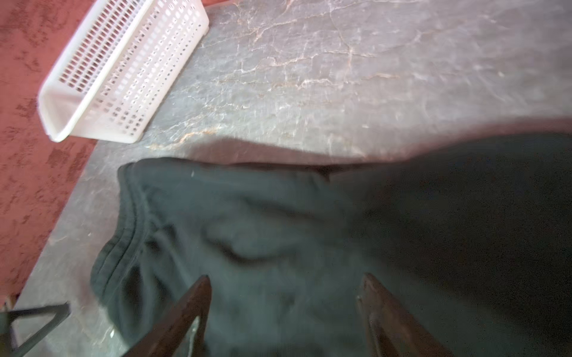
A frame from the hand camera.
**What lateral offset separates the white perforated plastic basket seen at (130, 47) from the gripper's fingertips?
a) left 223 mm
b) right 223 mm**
a

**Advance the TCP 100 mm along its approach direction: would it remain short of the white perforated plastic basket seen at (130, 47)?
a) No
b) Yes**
b

